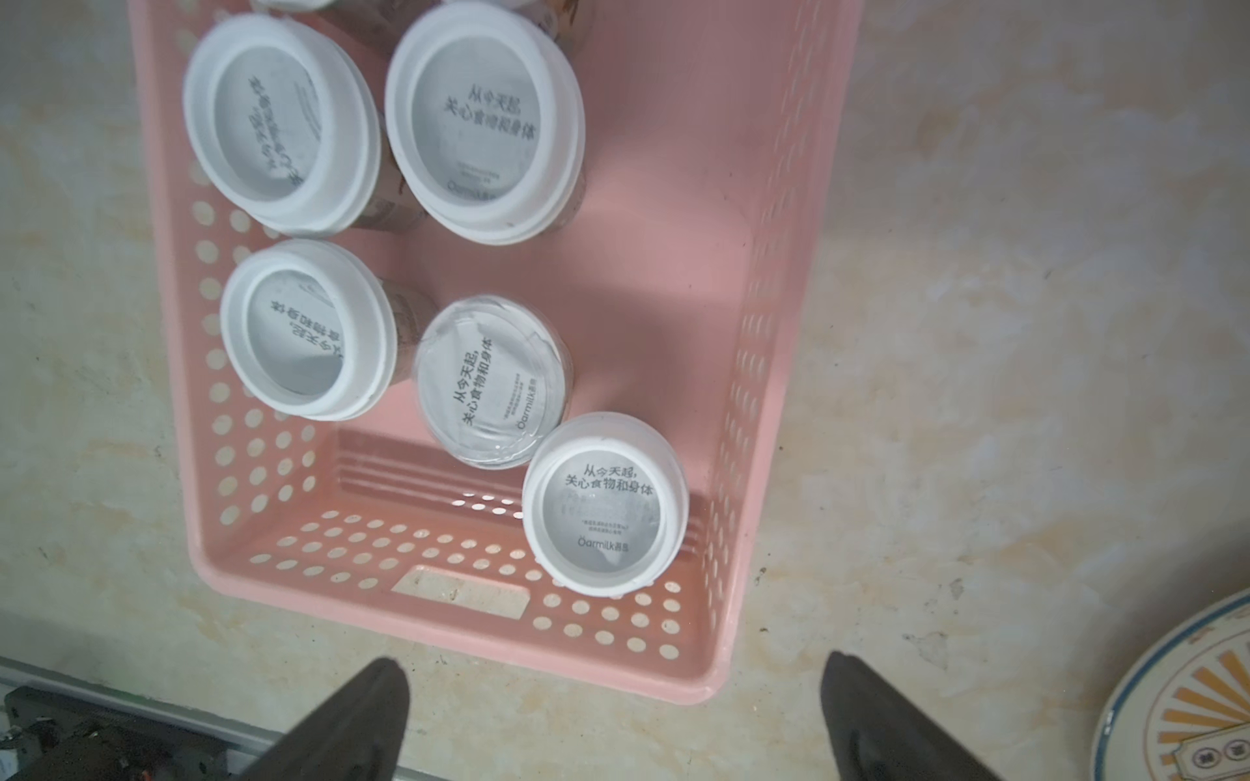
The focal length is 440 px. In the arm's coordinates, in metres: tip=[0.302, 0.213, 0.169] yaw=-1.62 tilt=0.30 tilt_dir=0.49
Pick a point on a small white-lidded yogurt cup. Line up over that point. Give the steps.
Small white-lidded yogurt cup: at (605, 494)
Spot straight below the gripper: (652, 505)
Offset right in the picture ~ -0.019 m
Offset up in the picture ~ 0.003 m
Picture right, in the arm's axes = (cos(yaw), sin(yaw)) = (cos(-1.62), sin(-1.62)) = (-0.049, -0.999)
Picture up, in the arm's axes = (-sin(yaw), cos(yaw)) = (0.999, -0.049)
Move = offset right * picture right + offset up * picture up = -0.019 * (-0.049, -0.999) + 0.003 * (0.999, -0.049) = (0.004, 0.019) m
Goal = tip + move = (0.302, 0.213) + (0.004, 0.019) = (0.306, 0.232) m
Distance to move = sqrt(0.004**2 + 0.019**2) = 0.019 m
Lined up before the move (within 0.02 m)? 0.019 < 0.02, so yes
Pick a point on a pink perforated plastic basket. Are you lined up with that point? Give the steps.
Pink perforated plastic basket: at (666, 286)
Spot straight below the gripper: (652, 505)
Offset right in the picture ~ -0.001 m
Offset up in the picture ~ 0.083 m
Picture right, in the arm's axes = (cos(yaw), sin(yaw)) = (cos(-1.62), sin(-1.62)) = (-0.049, -0.999)
Picture up, in the arm's axes = (-sin(yaw), cos(yaw)) = (0.999, -0.049)
Move = offset right * picture right + offset up * picture up = -0.001 * (-0.049, -0.999) + 0.083 * (0.999, -0.049) = (0.083, -0.003) m
Goal = tip + move = (0.302, 0.213) + (0.083, -0.003) = (0.385, 0.210) m
Distance to move = sqrt(0.083**2 + (-0.003)**2) = 0.083 m
Lined up (within 0.02 m)? 0.083 >= 0.02, so no
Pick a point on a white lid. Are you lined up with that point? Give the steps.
White lid: at (479, 74)
Spot straight below the gripper: (652, 505)
Offset right in the picture ~ -0.062 m
Offset up in the picture ~ 0.144 m
Picture right, in the arm's axes = (cos(yaw), sin(yaw)) = (cos(-1.62), sin(-1.62)) = (-0.049, -0.999)
Picture up, in the arm's axes = (-sin(yaw), cos(yaw)) = (0.999, -0.049)
Move = offset right * picture right + offset up * picture up = -0.062 * (-0.049, -0.999) + 0.144 * (0.999, -0.049) = (0.147, 0.055) m
Goal = tip + move = (0.302, 0.213) + (0.147, 0.055) = (0.449, 0.268) m
Distance to move = sqrt(0.147**2 + 0.055**2) = 0.157 m
Lined up (within 0.02 m)? 0.157 >= 0.02, so no
